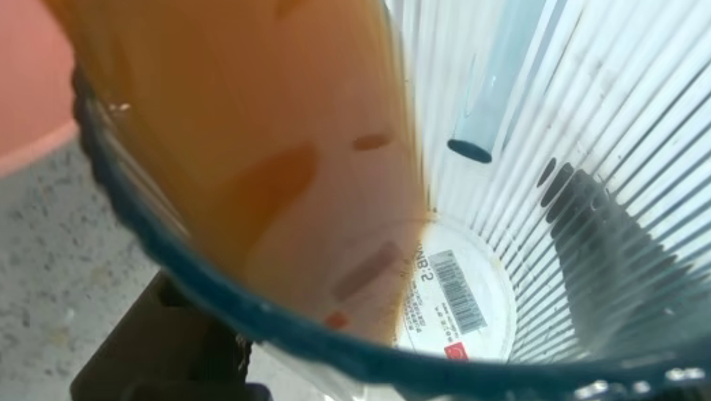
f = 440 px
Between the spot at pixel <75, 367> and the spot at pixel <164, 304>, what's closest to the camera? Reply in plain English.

Measured from the camera, the closer of the spot at pixel <75, 367> and the spot at pixel <164, 304> is the spot at pixel <164, 304>.

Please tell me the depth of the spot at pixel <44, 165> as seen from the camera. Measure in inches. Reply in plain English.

The camera sees the spot at pixel <44, 165> at a depth of 6.2 inches.

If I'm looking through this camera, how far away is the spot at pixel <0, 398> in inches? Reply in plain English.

In camera coordinates, the spot at pixel <0, 398> has a depth of 6.1 inches.

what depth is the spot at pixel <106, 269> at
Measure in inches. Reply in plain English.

From the viewpoint of this photo, the spot at pixel <106, 269> is 7.3 inches away.

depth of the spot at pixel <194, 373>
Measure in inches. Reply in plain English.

Seen from the camera, the spot at pixel <194, 373> lies at a depth of 2.9 inches.

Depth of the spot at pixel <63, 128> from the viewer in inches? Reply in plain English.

The distance between the lens and the spot at pixel <63, 128> is 6.3 inches.

